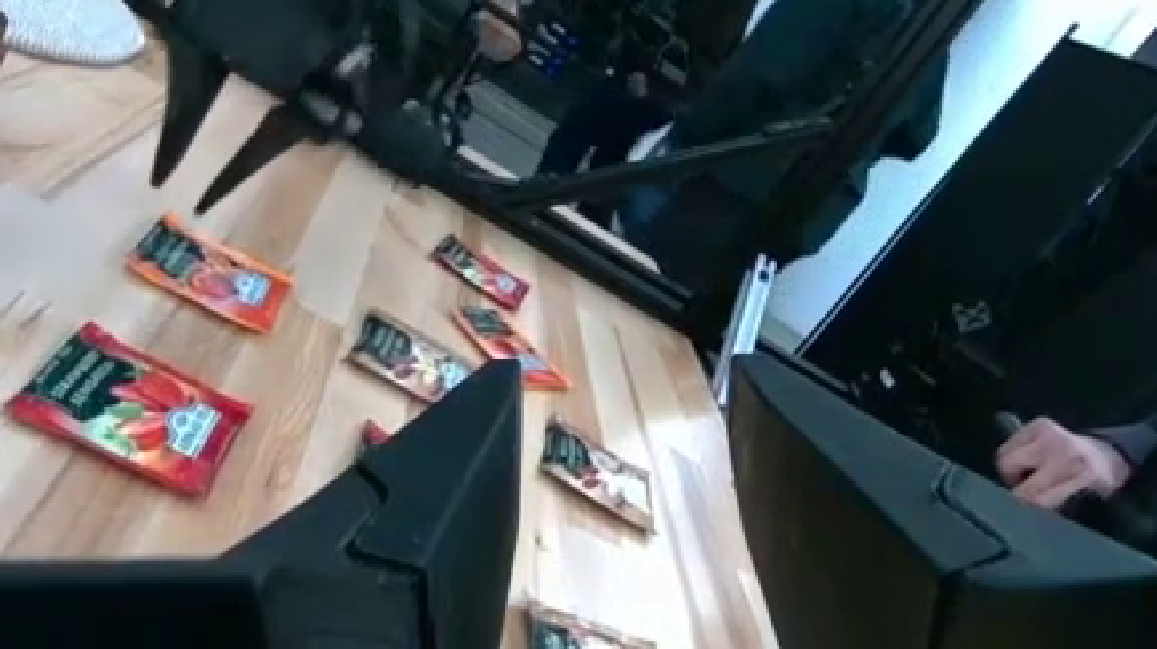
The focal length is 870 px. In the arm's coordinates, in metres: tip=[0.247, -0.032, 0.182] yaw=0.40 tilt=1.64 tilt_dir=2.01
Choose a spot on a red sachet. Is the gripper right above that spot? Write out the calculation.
Red sachet: at (107, 397)
Spot straight below the gripper: below the picture
Offset right in the picture ≈ -0.097 m
Offset up in the picture ≈ 0.200 m
Picture right, in the arm's axes = (cos(yaw), sin(yaw)) = (cos(0.40), sin(0.40)) = (0.921, 0.389)
Picture up, in the arm's axes = (-sin(yaw), cos(yaw)) = (-0.389, 0.921)
Move = offset right · picture right + offset up · picture up = -0.097 · (0.921, 0.389) + 0.200 · (-0.389, 0.921) = (-0.167, 0.146) m
Target = tip + move = (0.247, -0.032) + (-0.167, 0.146) = (0.080, 0.114) m
Length of the move = √((-0.167)² + 0.146²) = 0.222 m
Lined up (within 0.02 m)? 0.222 ≥ 0.02, so no
